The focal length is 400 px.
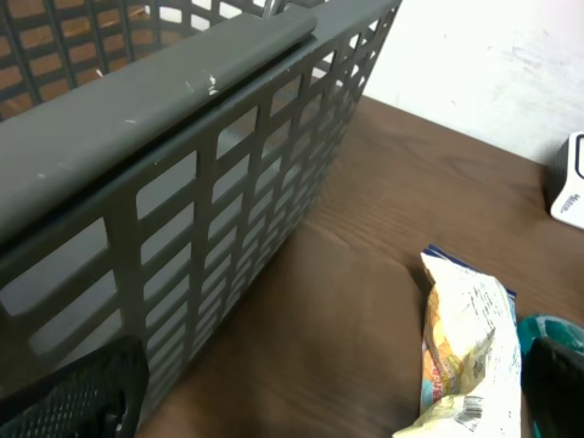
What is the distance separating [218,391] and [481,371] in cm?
19.2

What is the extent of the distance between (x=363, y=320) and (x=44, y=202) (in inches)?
12.70

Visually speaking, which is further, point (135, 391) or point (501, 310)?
point (501, 310)

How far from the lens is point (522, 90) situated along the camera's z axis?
56.0 centimetres

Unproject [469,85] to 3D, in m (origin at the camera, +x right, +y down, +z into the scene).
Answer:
(0.274, -0.207, 0.585)

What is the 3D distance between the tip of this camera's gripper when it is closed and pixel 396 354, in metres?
0.271

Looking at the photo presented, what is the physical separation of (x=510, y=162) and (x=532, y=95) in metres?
0.104

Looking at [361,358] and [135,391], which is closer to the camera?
[135,391]

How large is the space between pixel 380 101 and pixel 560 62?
10.47 inches

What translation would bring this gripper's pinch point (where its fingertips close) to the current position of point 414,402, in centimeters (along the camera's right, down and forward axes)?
(9.1, 11.6, 21.8)

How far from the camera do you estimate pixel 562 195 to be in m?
0.492

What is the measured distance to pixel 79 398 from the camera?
0.246 ft

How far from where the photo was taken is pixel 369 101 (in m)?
0.638

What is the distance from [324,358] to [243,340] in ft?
0.221

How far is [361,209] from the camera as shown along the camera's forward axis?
458 mm

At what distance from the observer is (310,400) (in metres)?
0.301

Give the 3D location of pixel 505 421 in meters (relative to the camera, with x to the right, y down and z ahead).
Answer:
(0.142, 0.135, 0.247)

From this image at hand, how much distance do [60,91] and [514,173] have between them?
1.923 ft

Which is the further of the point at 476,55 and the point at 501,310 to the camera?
the point at 476,55

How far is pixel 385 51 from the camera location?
0.601m

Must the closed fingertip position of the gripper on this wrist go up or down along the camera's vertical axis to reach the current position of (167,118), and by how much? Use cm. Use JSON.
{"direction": "up", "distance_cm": 5.3}

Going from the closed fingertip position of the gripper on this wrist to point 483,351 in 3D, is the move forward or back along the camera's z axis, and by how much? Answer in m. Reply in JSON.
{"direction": "forward", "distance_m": 0.194}

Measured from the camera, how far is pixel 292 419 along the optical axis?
29.0 cm

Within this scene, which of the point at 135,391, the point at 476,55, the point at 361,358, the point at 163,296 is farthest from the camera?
the point at 476,55

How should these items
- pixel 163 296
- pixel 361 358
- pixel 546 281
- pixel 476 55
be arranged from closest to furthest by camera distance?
pixel 163 296 → pixel 361 358 → pixel 546 281 → pixel 476 55

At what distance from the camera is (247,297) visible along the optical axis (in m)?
0.351

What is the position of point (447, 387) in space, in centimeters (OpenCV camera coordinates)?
(12.7, 13.8, 31.1)
